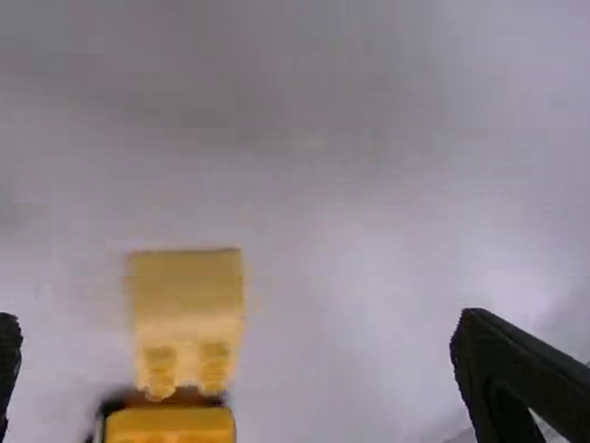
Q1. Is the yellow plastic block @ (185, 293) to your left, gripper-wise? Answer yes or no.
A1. Yes.

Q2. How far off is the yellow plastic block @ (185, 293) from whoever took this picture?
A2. Roughly 0.135 metres.

